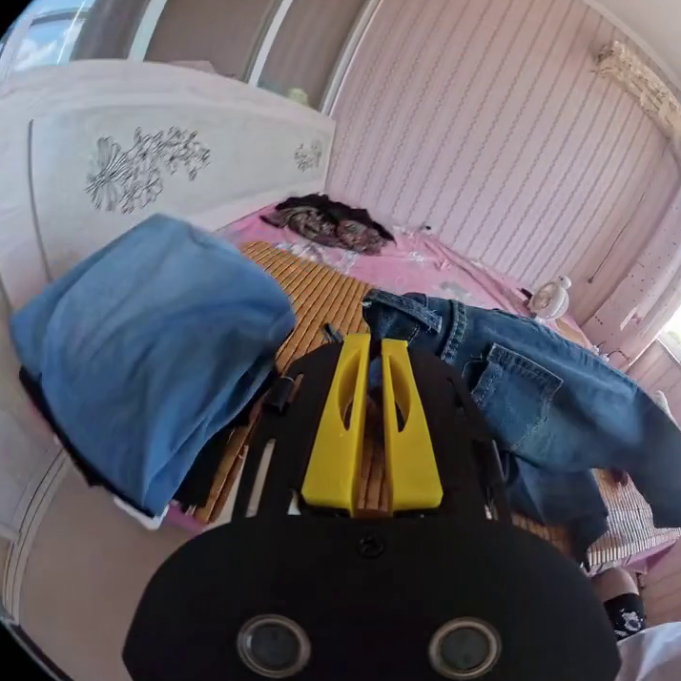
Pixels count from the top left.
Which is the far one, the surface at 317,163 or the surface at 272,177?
the surface at 317,163
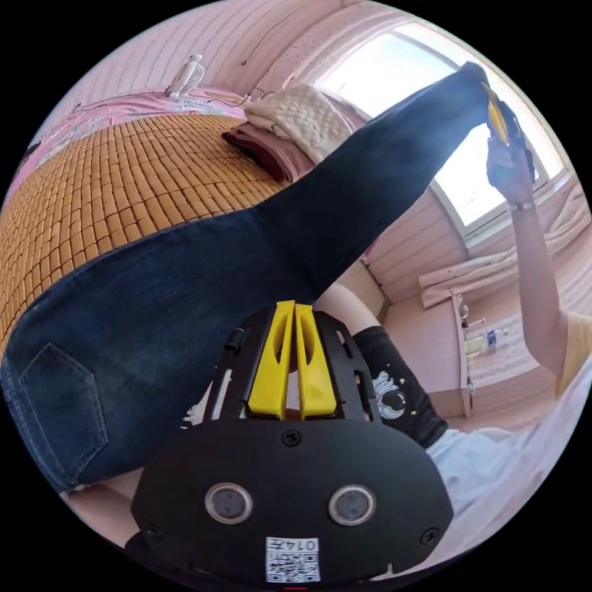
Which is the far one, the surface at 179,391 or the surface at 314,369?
the surface at 179,391
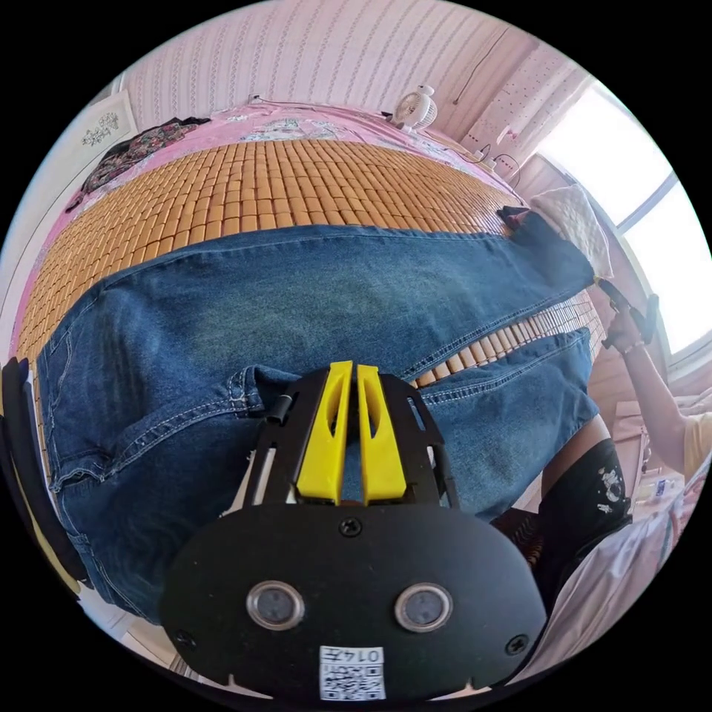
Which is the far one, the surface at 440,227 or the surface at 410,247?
the surface at 440,227
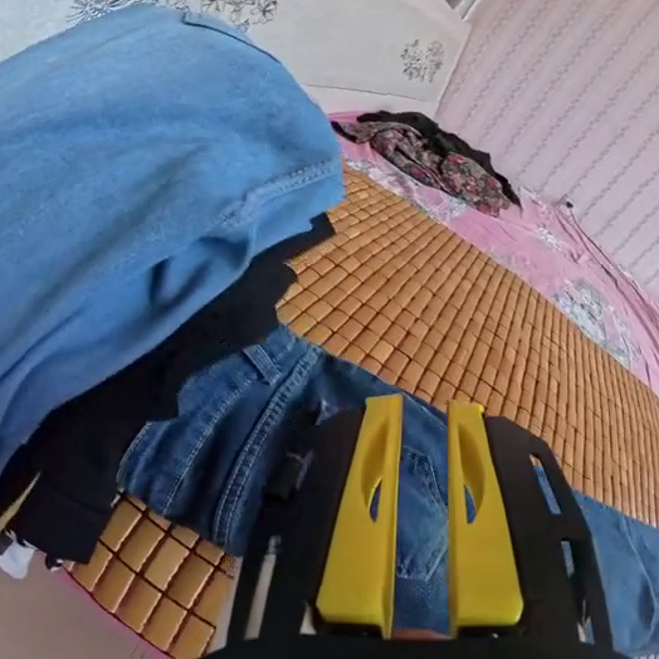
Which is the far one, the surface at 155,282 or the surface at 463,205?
the surface at 463,205
